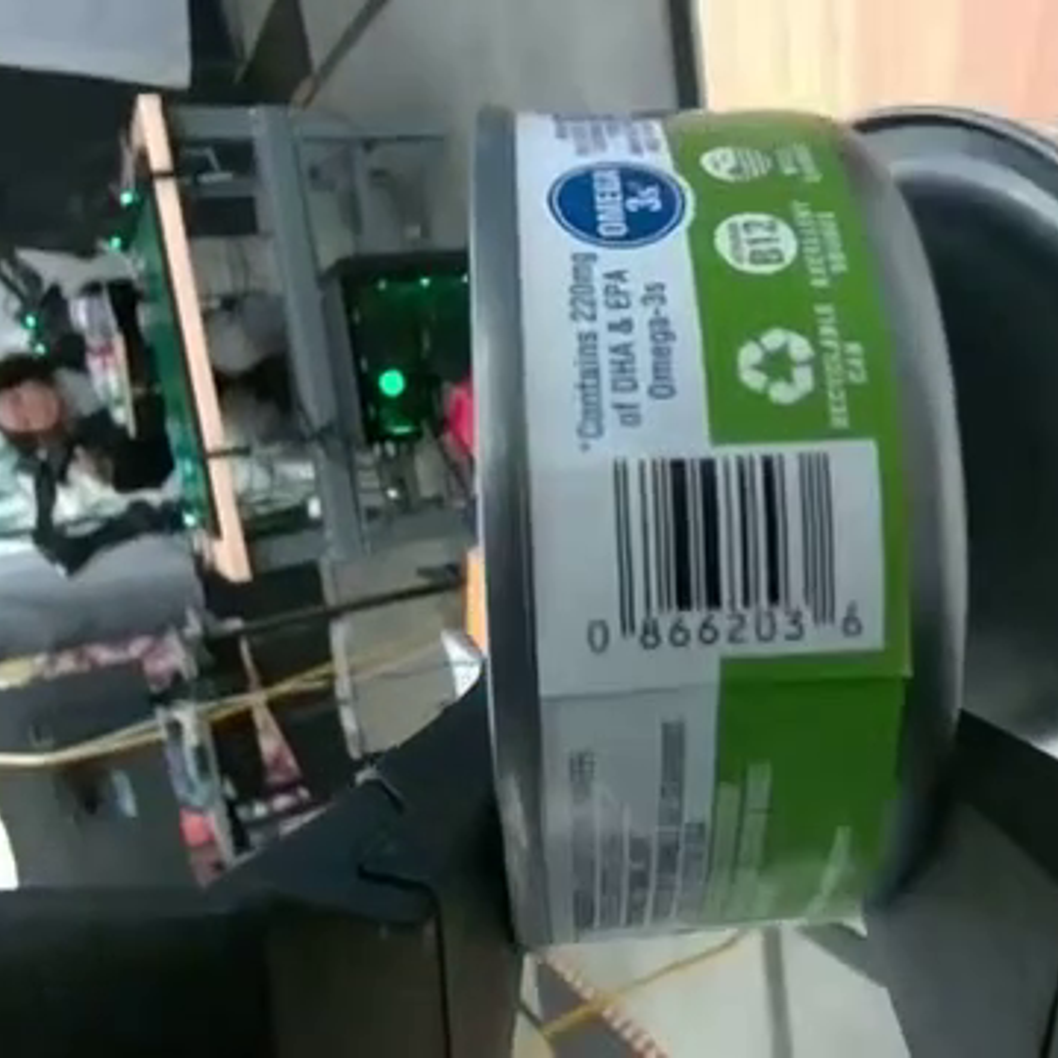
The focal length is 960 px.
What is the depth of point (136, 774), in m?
2.505
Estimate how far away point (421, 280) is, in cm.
250.2
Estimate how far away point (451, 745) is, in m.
0.081
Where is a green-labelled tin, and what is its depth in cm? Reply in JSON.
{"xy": [724, 483], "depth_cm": 6.6}
